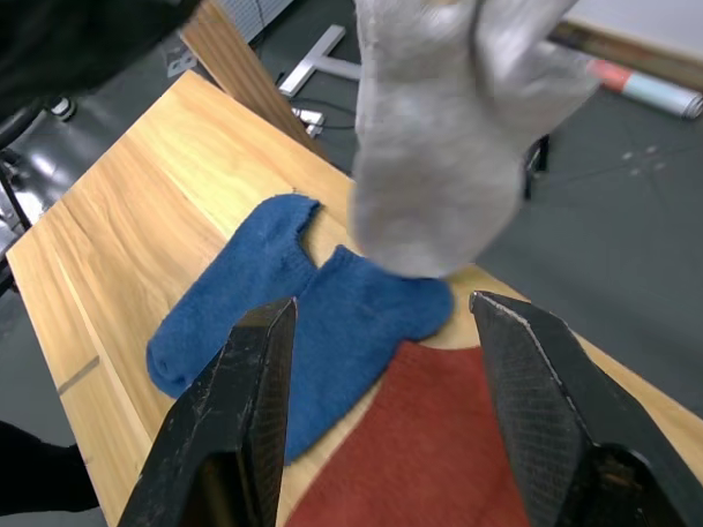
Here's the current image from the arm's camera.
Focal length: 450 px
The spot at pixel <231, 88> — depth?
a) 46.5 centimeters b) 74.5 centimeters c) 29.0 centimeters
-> a) 46.5 centimeters
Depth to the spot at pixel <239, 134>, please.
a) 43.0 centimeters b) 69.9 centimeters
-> a) 43.0 centimeters
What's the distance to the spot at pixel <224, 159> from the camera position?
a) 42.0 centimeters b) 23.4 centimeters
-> a) 42.0 centimeters
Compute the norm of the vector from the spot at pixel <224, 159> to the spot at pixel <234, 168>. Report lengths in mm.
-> 20 millimeters
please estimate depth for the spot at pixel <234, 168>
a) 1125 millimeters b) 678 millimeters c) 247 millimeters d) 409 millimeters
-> d) 409 millimeters
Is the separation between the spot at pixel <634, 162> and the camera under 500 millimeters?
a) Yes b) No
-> b) No
